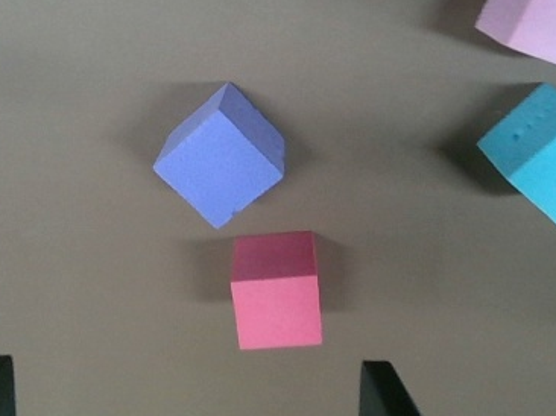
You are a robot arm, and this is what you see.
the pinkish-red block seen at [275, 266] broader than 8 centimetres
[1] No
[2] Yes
1
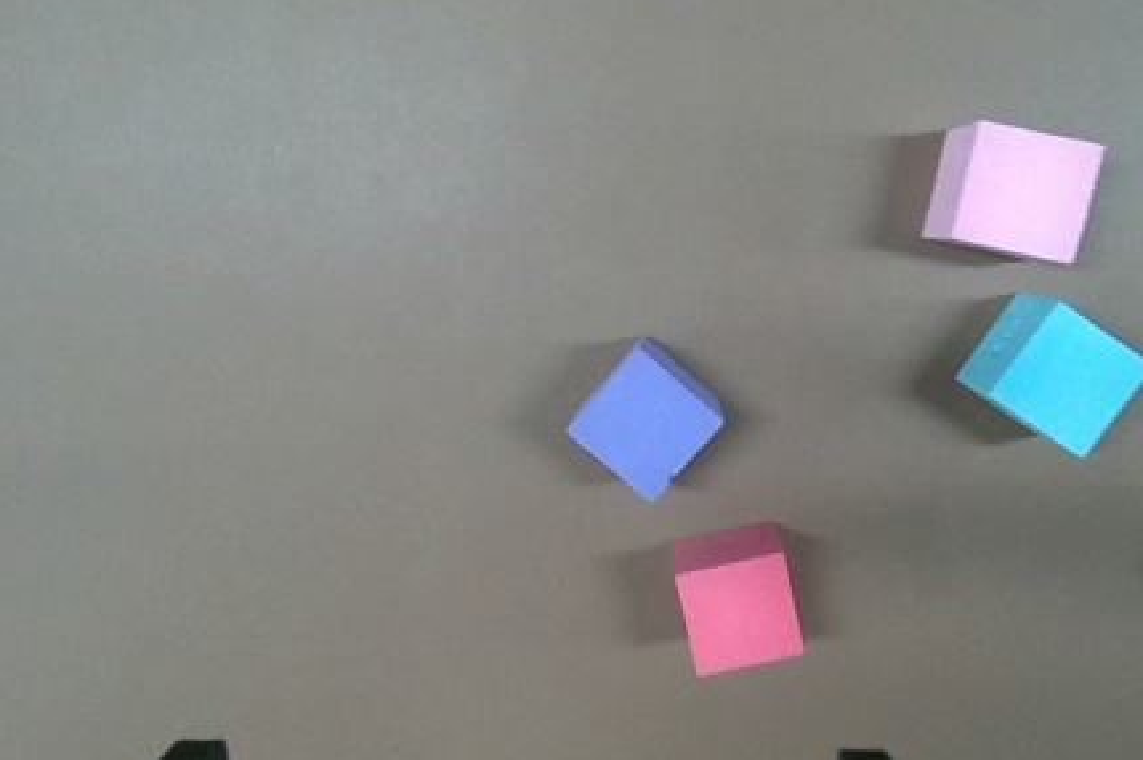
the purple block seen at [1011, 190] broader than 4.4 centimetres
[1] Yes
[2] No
1
